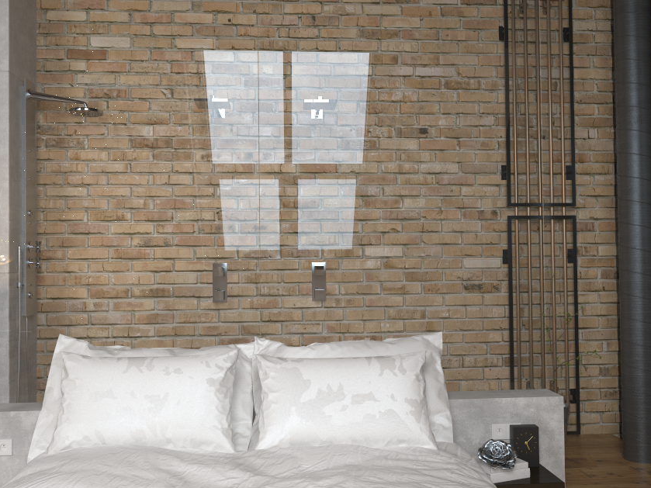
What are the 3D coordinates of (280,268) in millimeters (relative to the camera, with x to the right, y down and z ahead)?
(-217, 120, 3331)

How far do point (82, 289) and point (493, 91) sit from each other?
7.26 ft

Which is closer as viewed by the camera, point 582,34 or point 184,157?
point 184,157

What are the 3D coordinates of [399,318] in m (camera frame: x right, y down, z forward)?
(0.36, 0.36, 3.35)

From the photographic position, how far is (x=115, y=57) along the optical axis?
131 inches

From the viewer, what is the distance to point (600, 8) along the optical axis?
4575 millimetres

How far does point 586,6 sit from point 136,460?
13.0 feet

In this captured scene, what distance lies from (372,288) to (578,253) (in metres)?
1.85

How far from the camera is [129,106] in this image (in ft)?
10.9

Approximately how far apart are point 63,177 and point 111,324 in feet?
2.40

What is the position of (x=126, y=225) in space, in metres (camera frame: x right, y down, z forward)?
(-0.95, -0.09, 3.30)

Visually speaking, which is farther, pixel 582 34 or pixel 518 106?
pixel 582 34

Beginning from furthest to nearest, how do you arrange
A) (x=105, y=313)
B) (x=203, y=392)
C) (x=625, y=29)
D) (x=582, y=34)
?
(x=582, y=34), (x=625, y=29), (x=105, y=313), (x=203, y=392)

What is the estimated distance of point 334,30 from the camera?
11.1 ft

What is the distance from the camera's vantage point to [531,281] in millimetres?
3396

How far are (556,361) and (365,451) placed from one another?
223cm

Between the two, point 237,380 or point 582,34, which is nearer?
point 237,380

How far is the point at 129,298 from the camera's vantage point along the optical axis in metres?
3.29

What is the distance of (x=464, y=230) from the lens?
3.39 m

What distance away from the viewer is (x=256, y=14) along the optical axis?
3372 millimetres

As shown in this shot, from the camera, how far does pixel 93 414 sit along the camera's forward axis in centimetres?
264

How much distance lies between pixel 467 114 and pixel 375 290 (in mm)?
987

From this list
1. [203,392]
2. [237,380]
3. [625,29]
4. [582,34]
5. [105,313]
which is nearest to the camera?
[203,392]
